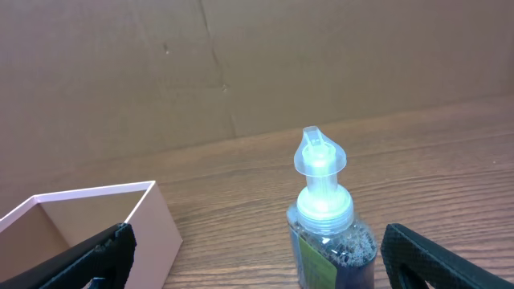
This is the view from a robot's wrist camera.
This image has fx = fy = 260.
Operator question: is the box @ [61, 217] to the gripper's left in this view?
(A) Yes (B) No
(A)
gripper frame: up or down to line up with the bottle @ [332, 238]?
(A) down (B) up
(A)
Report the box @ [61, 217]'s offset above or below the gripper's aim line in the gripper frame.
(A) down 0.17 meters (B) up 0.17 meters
(A)
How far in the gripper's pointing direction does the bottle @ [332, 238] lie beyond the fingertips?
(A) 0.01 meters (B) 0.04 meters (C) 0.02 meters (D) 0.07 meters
(D)
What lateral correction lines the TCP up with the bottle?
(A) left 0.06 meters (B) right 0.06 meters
(B)
